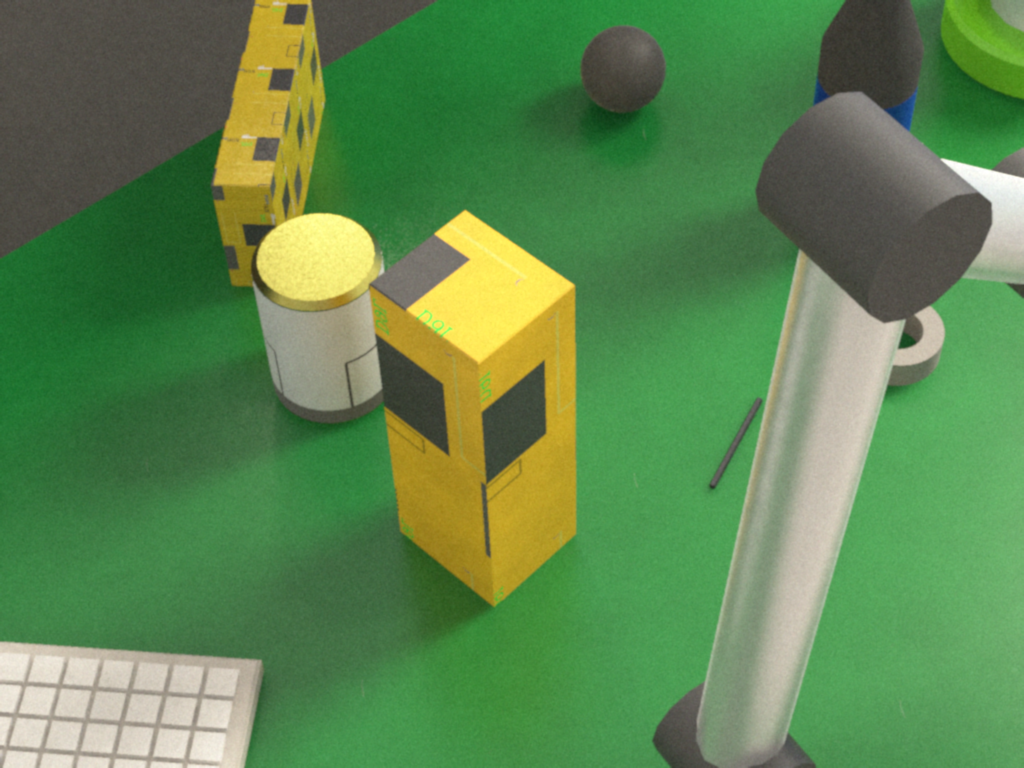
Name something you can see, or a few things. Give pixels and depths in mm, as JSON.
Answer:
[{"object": "can", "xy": [320, 315], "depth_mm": 1058}]

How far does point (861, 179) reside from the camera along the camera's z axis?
598 mm

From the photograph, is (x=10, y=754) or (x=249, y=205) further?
(x=249, y=205)

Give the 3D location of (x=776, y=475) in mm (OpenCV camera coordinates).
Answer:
(97, 34, 705)

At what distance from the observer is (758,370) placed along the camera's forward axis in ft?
3.790

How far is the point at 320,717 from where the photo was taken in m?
1.016

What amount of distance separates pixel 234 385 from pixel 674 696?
0.335m

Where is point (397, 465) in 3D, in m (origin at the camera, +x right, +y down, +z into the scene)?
(-0.062, 0.044, 1.034)

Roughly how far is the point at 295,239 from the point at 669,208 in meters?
0.277

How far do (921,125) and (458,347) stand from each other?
1.684 feet

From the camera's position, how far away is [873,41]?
109.8 centimetres

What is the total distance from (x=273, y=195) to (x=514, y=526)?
0.272 m

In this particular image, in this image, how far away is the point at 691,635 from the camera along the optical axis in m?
1.041

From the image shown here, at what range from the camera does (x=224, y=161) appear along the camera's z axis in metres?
1.151

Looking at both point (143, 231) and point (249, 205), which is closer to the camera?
point (249, 205)

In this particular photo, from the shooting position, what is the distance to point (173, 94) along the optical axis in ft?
5.130

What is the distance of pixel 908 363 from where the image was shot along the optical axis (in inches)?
44.52

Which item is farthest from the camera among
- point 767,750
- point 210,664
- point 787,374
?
point 210,664
